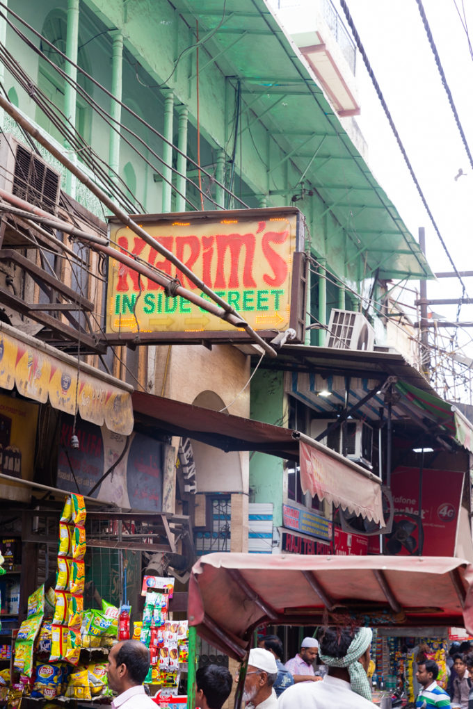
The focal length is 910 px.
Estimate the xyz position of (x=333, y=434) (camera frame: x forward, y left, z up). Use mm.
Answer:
(14477, -1543, -1266)

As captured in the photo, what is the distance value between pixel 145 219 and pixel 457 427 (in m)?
6.73

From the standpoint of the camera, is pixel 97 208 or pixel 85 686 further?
pixel 97 208

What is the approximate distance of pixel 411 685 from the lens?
14.0m

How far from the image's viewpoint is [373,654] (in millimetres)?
14164

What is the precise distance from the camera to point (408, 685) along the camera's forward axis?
14023 mm

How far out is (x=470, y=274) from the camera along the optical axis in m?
25.8

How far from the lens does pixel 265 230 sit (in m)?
8.09

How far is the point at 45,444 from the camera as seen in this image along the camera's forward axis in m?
8.66

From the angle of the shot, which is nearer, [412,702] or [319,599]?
[319,599]

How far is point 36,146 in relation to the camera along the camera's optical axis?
8969mm

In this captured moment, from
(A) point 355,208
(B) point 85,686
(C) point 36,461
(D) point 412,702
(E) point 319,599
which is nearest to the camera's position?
(E) point 319,599

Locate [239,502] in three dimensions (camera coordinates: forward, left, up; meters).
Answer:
(12.65, -0.04, -2.06)

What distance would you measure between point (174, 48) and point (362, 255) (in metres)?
8.22

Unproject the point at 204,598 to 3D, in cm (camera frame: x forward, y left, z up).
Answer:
(421, 15, -113)

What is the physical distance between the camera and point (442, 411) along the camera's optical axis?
13.6 m

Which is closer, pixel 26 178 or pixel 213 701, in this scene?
pixel 213 701

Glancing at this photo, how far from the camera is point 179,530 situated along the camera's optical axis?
11.3 metres

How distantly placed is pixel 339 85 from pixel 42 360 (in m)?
15.0

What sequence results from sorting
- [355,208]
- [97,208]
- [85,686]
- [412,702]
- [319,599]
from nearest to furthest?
[319,599] < [85,686] < [97,208] < [412,702] < [355,208]

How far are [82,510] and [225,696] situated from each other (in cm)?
262

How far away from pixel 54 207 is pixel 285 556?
186 inches

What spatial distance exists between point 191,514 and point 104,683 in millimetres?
5461
